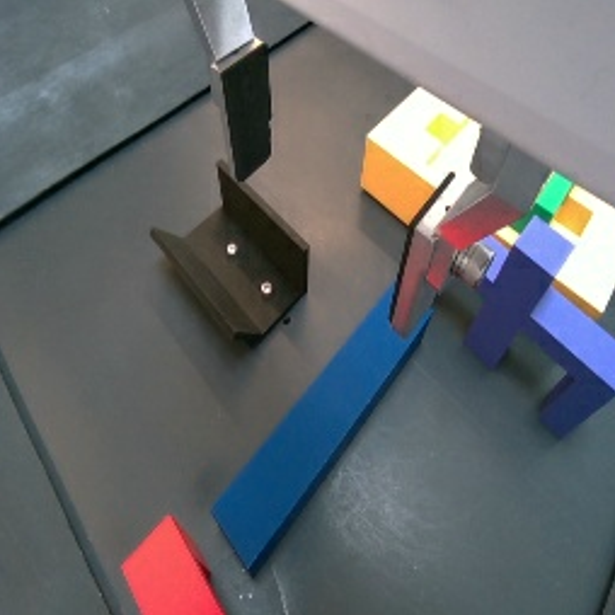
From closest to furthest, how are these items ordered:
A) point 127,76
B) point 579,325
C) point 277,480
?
point 277,480
point 579,325
point 127,76

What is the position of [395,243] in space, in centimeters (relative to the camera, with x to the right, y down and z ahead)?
(9.0, -4.9, 38.7)

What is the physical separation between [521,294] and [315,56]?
0.40m

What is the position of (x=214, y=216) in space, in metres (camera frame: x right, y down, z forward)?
(-0.096, -0.070, 0.388)

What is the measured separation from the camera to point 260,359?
32.5 cm

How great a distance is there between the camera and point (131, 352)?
32.5 centimetres

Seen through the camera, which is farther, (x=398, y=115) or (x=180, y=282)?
(x=398, y=115)

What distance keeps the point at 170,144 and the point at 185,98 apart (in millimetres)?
61

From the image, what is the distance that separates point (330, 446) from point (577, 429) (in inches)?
8.17

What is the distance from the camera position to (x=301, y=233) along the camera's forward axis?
1.279 ft

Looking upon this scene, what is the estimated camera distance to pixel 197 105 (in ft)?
1.59

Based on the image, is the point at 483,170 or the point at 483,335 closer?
the point at 483,170

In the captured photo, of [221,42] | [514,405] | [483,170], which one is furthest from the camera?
[514,405]

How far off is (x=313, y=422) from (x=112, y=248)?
25.3 centimetres

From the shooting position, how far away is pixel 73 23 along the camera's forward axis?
40.9 cm

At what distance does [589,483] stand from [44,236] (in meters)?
0.52

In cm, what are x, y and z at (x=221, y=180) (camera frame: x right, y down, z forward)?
(-8.5, -9.4, 37.0)

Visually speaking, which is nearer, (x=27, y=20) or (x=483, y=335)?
(x=483, y=335)

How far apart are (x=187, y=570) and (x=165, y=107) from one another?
413 millimetres

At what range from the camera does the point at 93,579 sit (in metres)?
0.24

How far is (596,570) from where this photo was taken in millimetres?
261

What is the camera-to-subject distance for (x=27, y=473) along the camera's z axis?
0.26 metres

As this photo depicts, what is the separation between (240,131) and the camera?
0.503ft
